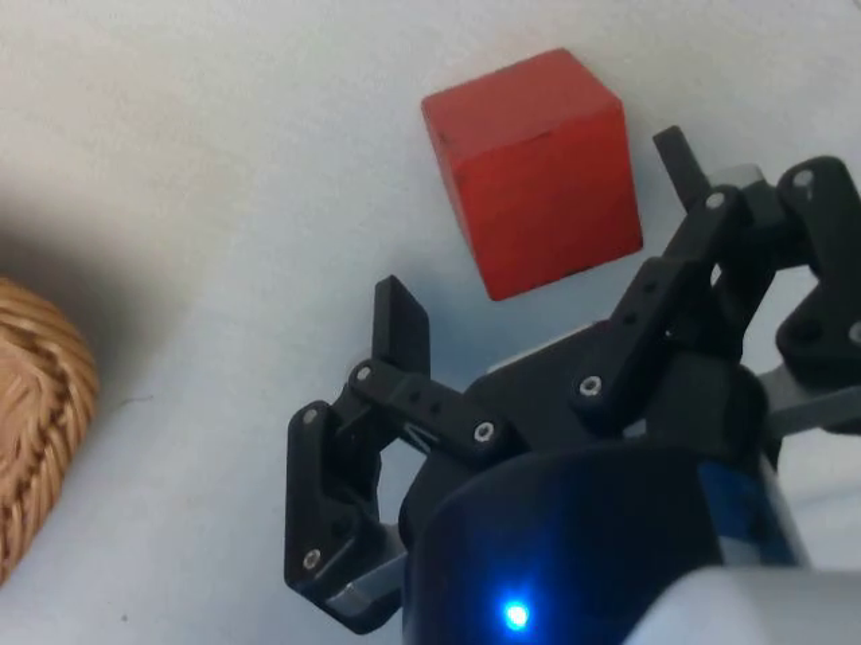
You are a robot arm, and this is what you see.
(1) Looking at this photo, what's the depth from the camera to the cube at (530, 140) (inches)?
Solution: Around 8.5 in.
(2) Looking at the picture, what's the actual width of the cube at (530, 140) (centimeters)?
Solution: Looks like 4.9 cm.
